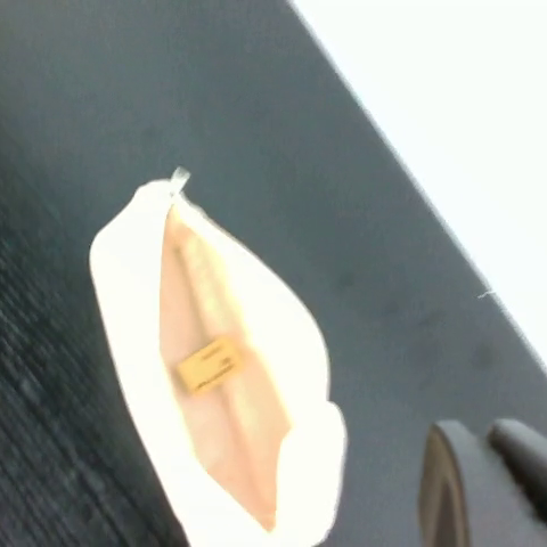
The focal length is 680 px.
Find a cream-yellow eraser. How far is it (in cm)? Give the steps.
Location: (210, 367)
Endpoints: (181, 383), (238, 349)
Span in the image = √((238 - 181)² + (383 - 349)²) = 66 px
Actual span ≈ 3.9 cm
Depth = focal length · actual span / span in the image = 680 · 3.9 / 66 = 40.2 cm
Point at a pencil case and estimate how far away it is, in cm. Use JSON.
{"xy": [129, 331], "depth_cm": 34.8}
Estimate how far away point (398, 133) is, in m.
0.47
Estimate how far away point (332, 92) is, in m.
0.46
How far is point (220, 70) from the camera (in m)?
0.43
